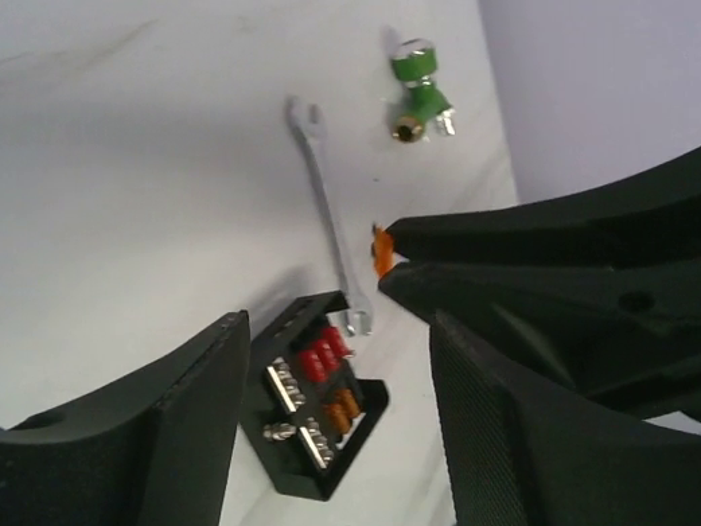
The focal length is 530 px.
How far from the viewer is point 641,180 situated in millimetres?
185

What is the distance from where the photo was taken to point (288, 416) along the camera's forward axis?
0.906 feet

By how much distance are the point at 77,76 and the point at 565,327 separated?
0.233m

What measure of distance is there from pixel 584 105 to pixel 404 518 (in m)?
0.584

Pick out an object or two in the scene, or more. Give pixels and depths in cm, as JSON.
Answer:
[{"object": "silver wrench", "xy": [333, 218], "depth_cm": 37.3}, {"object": "green connector", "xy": [419, 97], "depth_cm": 49.1}]

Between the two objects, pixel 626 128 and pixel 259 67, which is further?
pixel 626 128

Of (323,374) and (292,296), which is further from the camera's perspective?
(292,296)

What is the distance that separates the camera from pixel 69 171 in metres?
0.227

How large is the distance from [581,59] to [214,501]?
29.94 inches

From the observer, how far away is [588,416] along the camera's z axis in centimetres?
7.7

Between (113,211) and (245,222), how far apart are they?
0.082 metres

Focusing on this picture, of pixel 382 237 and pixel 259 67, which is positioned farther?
pixel 259 67

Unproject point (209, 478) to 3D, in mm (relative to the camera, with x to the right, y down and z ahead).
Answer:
(-29, 44, 108)

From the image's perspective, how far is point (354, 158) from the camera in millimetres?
411

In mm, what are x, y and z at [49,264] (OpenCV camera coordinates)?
(-125, 1, 215)

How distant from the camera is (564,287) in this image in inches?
6.72

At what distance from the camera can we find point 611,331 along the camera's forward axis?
0.174 meters

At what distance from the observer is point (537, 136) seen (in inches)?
29.13
